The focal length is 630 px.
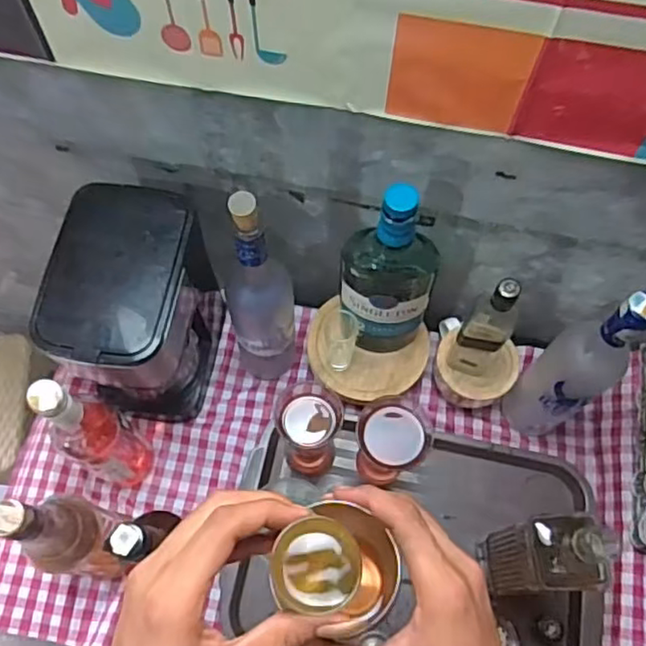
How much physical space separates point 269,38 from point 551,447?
2.003 ft

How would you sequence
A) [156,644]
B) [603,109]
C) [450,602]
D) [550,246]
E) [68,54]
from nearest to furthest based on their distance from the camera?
[156,644], [450,602], [603,109], [68,54], [550,246]

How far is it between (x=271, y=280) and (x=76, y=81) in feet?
0.905

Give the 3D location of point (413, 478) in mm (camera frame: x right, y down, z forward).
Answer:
(116, 200, 819)

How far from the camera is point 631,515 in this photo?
2.470 feet

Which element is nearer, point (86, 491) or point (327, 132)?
point (327, 132)

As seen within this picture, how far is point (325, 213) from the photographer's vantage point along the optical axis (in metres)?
0.736

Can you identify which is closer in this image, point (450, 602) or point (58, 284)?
point (450, 602)

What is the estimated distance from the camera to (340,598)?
0.322 m

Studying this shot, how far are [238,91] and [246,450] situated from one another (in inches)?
17.58

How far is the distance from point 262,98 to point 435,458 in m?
0.494

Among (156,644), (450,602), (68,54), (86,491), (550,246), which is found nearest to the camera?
(156,644)

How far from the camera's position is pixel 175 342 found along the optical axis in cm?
69.8

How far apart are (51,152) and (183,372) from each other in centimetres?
31.2

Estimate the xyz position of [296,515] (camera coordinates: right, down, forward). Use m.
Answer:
(-0.014, 0.101, 0.332)

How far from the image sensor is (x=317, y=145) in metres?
0.628

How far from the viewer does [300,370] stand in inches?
34.39

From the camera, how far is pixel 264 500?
0.332m

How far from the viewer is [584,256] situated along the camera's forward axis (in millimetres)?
701

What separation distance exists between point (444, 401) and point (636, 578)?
29.4 centimetres

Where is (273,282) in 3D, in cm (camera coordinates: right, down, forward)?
(-5.3, -4.3, 67.9)

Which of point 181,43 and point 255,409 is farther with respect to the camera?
point 255,409

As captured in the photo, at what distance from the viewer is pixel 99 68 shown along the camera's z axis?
1.957 ft
